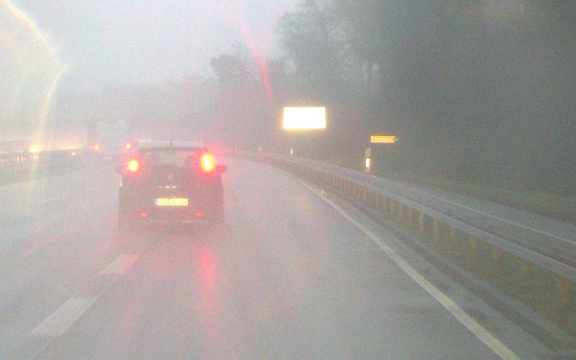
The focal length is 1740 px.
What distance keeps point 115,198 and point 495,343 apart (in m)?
13.2

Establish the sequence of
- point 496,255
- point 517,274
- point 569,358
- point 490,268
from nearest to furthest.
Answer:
point 569,358 < point 517,274 < point 490,268 < point 496,255

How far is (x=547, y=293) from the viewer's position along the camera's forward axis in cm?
1639

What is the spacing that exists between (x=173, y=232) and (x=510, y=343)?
43.9 feet

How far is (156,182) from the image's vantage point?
26143mm

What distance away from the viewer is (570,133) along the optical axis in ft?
167

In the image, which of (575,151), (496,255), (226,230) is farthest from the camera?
(575,151)

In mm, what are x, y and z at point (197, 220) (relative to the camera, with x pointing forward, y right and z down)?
(26097, -1354, 604)

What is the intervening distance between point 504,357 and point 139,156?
14167mm

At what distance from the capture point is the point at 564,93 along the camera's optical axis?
50.2 m

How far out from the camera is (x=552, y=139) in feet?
167

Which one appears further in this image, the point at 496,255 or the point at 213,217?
the point at 213,217

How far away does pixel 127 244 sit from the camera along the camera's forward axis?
85.2ft

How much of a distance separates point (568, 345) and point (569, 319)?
1.32 m

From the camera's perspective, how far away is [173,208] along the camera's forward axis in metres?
26.1

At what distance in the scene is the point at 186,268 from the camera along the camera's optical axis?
1027 inches

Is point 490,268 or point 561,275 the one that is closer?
point 561,275

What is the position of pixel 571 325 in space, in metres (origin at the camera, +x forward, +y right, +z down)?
(13.64, 2.21, 1.12)

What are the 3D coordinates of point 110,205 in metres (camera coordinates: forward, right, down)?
(26.00, -2.66, 0.37)

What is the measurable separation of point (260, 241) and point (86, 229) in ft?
8.54

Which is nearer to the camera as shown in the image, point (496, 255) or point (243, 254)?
point (496, 255)

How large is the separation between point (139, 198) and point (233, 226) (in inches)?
58.1

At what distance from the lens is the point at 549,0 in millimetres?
64028
